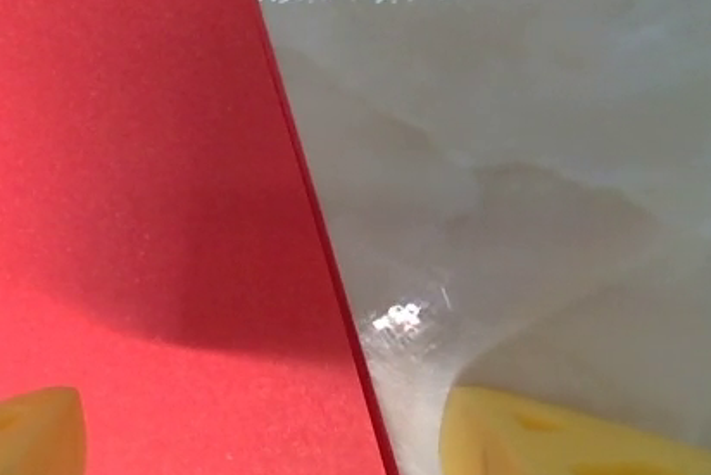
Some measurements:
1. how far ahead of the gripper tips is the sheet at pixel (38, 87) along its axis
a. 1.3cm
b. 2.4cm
b
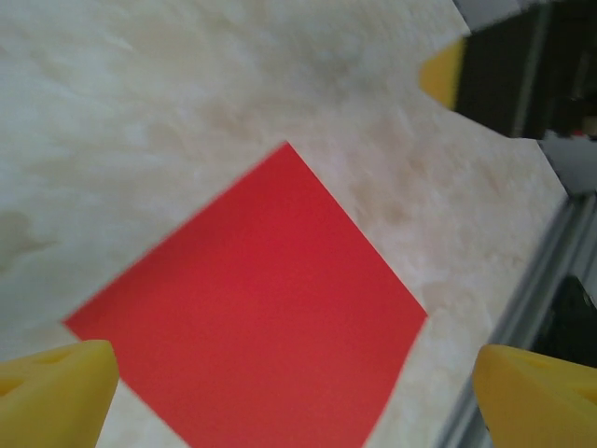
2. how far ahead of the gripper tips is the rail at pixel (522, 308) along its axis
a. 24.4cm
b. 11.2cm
a
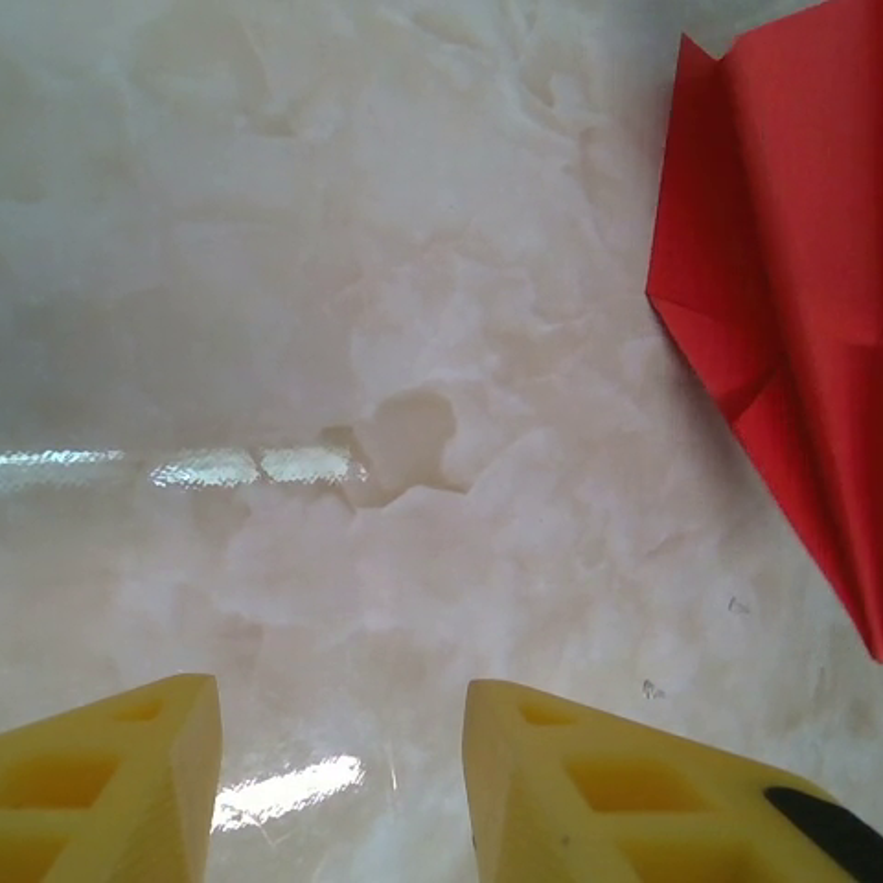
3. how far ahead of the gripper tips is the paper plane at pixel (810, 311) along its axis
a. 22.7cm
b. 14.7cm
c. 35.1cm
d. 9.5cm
b
